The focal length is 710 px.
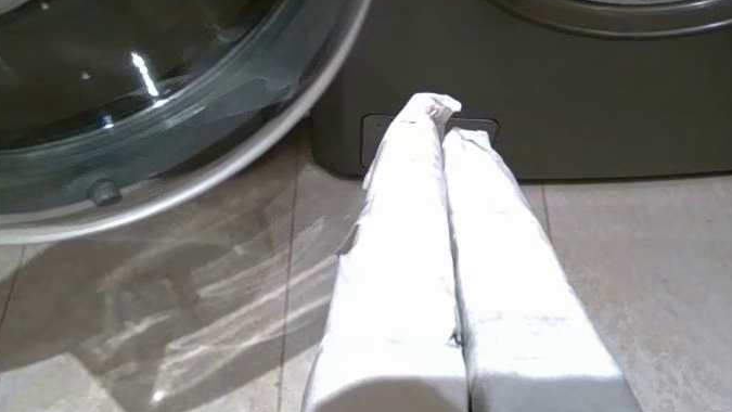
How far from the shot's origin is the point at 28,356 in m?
0.827

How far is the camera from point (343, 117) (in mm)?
835

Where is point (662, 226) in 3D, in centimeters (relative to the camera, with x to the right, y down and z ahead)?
(39.7, 2.6, 93.8)

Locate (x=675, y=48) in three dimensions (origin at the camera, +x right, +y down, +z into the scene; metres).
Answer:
(0.331, -0.169, 0.742)

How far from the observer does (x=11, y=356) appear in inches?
32.57

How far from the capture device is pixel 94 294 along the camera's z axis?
86.7 cm

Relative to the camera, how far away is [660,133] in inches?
34.47

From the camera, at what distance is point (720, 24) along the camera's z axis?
2.354 ft

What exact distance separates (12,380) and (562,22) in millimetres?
725

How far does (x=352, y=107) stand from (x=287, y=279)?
9.04 inches

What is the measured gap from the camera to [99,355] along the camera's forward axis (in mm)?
828

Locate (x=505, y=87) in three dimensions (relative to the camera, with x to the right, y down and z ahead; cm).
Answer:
(15.7, -13.4, 78.6)

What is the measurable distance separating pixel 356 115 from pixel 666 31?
352 mm

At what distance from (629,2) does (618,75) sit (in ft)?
0.294

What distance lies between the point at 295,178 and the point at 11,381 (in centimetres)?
41.6

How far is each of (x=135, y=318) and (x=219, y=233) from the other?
5.74 inches

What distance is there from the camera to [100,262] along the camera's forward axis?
0.887 m

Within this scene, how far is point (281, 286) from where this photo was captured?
877 mm
